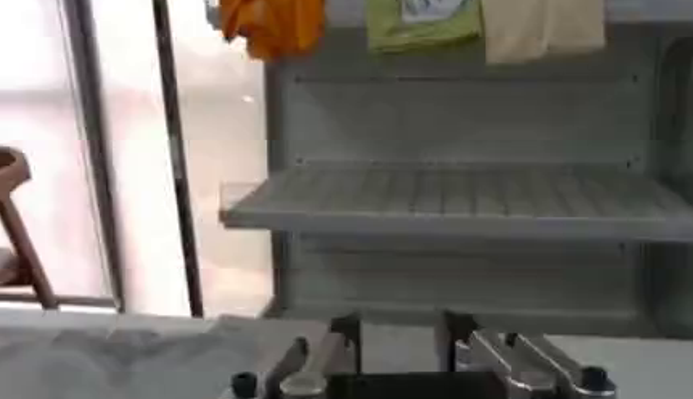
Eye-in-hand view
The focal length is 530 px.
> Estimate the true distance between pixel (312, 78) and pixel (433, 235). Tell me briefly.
From pixel (312, 78) to pixel (433, 235) it is 0.56 meters.
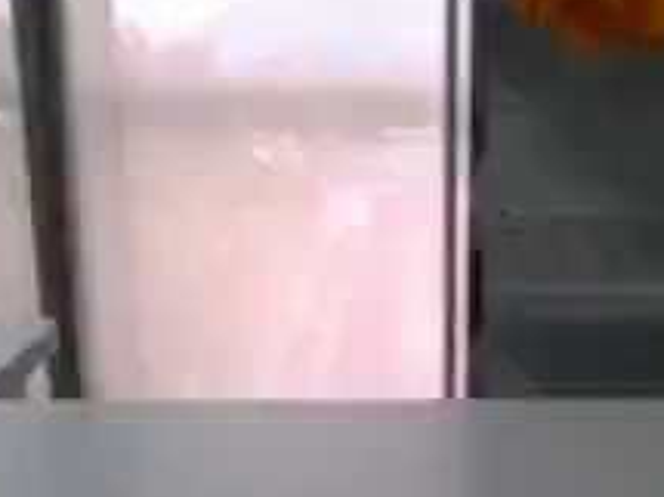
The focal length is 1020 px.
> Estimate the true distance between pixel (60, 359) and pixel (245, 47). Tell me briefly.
From pixel (60, 359) to pixel (245, 47) it is 0.66 meters.
